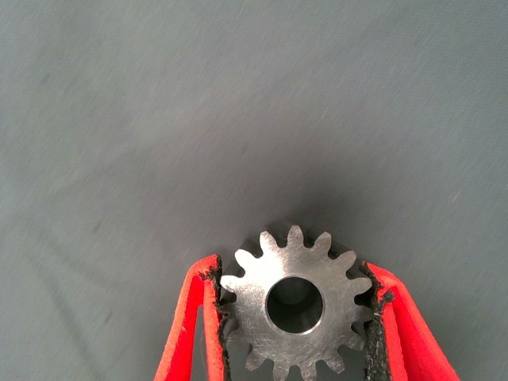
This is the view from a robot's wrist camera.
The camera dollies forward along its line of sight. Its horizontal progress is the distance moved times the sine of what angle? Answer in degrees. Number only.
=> 4
